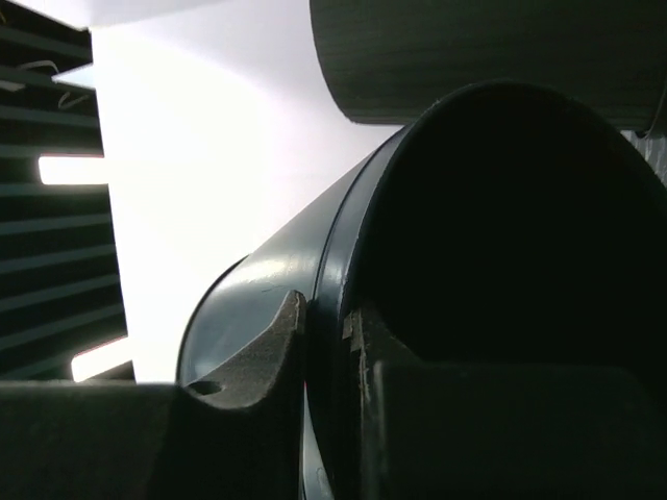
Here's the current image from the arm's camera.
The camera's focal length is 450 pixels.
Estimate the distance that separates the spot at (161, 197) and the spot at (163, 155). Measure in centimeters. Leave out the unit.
8.0
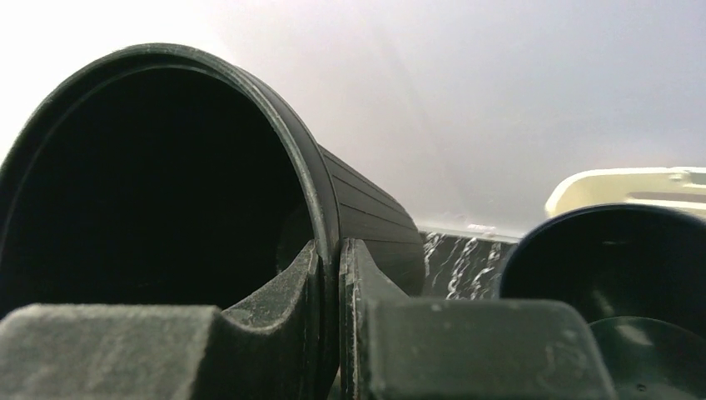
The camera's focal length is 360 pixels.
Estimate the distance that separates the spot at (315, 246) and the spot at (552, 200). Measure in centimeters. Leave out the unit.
52.7
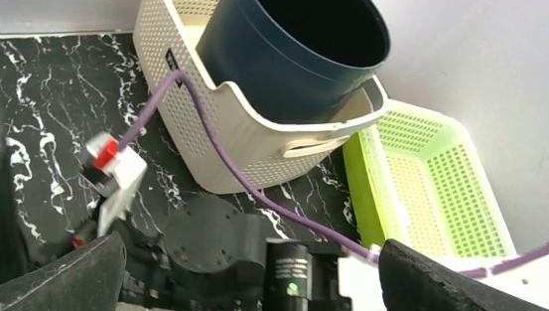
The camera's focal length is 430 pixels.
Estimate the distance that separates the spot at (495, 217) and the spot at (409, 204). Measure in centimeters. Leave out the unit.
15.0
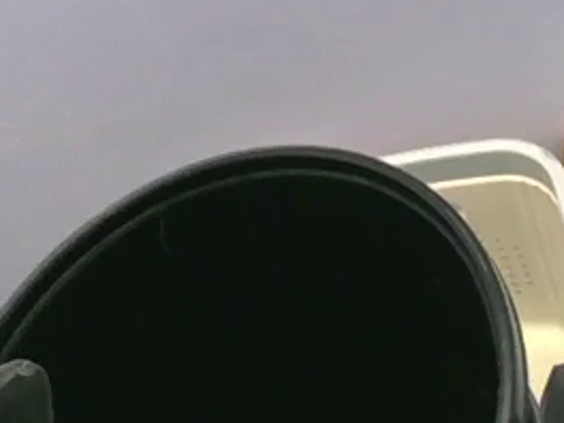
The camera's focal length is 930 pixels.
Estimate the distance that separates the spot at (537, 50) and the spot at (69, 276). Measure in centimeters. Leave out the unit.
30.3
